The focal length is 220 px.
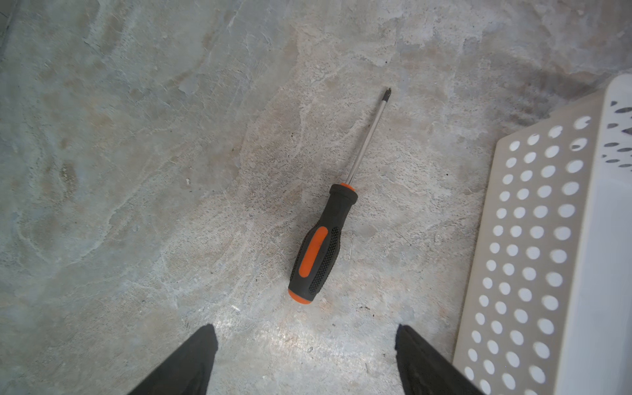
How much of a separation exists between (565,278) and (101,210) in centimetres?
33.8

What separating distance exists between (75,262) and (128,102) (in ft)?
0.424

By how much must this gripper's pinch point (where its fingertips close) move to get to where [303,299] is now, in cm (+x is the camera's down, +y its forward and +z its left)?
(2.1, 7.8, 0.6)

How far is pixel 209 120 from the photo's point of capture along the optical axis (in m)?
0.193

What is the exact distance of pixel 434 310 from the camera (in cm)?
20.9

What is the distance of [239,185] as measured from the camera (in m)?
0.194

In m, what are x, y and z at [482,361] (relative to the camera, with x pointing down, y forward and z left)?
(0.123, 0.180, -0.141)

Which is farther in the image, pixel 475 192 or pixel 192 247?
pixel 475 192

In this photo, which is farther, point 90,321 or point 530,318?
point 90,321

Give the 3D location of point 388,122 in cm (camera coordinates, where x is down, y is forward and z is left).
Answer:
(-7.0, 21.1, -7.5)

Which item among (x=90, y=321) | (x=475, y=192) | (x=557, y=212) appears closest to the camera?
(x=557, y=212)

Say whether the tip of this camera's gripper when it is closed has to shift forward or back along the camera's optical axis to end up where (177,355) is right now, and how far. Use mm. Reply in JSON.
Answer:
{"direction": "back", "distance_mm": 25}

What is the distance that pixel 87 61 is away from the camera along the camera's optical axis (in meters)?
0.184

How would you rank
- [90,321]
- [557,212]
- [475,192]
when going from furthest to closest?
[475,192], [90,321], [557,212]

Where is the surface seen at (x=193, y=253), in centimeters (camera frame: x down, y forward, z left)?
(4.2, 18.7, 10.0)

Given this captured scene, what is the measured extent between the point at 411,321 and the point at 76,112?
0.336 meters

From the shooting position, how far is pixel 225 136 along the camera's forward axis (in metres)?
0.194

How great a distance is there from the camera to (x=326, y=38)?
20.7 cm

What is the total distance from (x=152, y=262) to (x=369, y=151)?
20.9cm

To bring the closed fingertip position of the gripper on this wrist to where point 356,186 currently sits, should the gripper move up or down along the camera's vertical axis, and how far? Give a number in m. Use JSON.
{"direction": "up", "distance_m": 0.063}

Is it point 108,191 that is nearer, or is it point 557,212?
point 557,212

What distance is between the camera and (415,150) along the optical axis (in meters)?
0.213

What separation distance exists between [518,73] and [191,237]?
1.158 feet

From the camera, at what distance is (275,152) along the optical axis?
19.9cm

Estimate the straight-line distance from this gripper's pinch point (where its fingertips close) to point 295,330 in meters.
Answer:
0.115

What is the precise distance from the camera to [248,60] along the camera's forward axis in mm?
199

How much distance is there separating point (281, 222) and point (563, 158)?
0.217 meters
